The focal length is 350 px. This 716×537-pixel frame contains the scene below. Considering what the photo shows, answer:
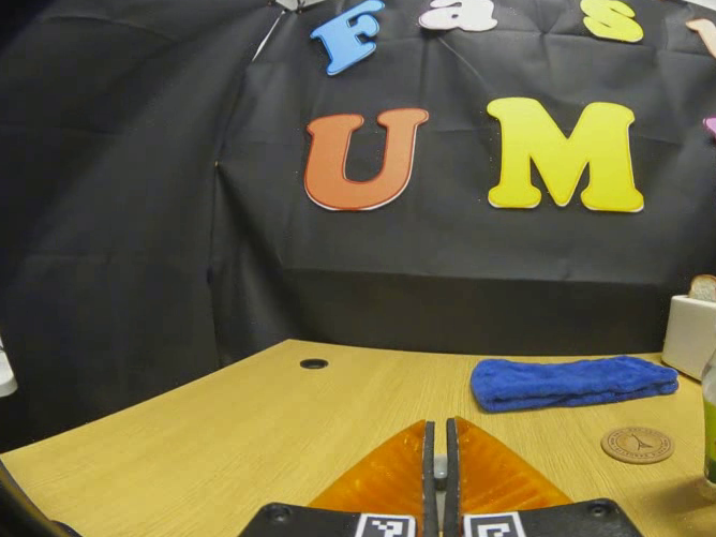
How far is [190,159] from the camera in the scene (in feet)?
2.596

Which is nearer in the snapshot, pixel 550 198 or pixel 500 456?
pixel 500 456

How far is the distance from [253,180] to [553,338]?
82.0 cm

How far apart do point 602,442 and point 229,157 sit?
1.041 m

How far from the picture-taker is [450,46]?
670 mm

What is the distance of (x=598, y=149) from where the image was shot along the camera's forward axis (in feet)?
1.742

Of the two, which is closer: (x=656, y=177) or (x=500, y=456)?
(x=500, y=456)

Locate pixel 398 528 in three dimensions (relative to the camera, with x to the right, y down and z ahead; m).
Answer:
(0.005, 0.072, 0.061)

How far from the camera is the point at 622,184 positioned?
0.512 meters

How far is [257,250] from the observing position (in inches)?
32.95

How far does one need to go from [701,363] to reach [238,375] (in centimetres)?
76.1

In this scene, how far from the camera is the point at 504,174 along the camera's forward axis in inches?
24.28

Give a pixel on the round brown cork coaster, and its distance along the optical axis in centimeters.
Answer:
[637, 446], 21.9 centimeters

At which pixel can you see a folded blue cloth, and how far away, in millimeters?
[571, 383], 368 millimeters

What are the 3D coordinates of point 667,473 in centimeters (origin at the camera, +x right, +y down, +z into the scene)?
(26.8, 22.0, 15.9)

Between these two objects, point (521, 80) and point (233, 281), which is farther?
point (233, 281)

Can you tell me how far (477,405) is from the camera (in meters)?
0.408

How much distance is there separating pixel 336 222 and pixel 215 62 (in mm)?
712

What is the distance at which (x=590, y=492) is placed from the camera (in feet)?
0.590

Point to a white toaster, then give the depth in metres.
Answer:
[700,332], 0.321 metres
